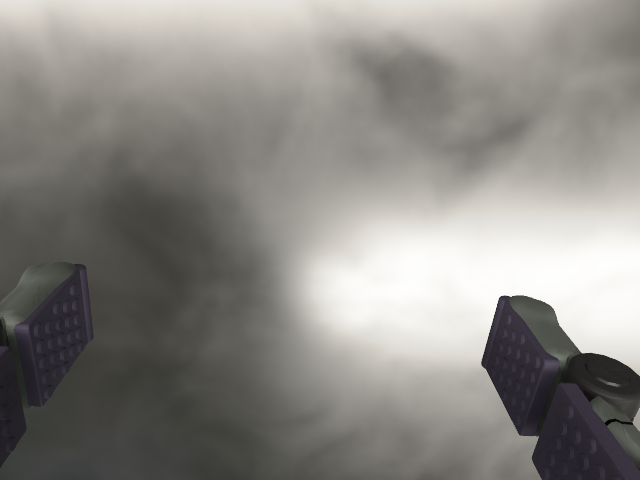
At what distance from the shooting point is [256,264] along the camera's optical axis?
230 millimetres

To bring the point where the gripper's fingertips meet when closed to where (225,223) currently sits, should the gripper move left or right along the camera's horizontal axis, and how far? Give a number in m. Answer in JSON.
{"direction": "left", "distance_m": 0.034}

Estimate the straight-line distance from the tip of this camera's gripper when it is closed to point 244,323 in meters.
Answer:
0.110

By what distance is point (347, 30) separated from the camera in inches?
7.55

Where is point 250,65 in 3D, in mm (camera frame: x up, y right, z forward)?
(66, -26, 196)

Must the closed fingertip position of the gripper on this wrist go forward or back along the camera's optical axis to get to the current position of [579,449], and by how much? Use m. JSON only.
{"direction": "back", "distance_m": 0.042}

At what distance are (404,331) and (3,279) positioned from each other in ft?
0.606

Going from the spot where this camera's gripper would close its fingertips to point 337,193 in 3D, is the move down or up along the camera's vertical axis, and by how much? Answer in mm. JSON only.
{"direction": "up", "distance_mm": 39}

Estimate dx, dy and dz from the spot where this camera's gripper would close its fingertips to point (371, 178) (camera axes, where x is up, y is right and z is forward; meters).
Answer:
(0.045, 0.028, 0.077)

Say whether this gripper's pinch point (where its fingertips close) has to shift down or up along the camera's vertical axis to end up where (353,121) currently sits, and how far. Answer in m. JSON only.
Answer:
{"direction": "up", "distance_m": 0.067}

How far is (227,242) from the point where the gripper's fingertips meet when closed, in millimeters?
96

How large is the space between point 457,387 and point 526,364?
0.150 m

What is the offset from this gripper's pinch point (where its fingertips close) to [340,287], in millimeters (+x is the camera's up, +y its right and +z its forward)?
(-2, 16, 97)

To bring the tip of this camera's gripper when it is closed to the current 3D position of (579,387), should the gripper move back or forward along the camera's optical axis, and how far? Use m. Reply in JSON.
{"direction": "back", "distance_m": 0.033}

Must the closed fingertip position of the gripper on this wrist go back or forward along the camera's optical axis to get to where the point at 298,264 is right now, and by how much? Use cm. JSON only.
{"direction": "forward", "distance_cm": 9.2}

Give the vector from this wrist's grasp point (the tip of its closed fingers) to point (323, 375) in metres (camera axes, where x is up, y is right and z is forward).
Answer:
(-0.047, 0.009, 0.117)

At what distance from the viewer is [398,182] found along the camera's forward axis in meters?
0.216

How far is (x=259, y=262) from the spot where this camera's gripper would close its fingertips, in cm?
9.4

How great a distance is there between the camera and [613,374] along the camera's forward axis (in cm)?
10.7

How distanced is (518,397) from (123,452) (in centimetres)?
22.8
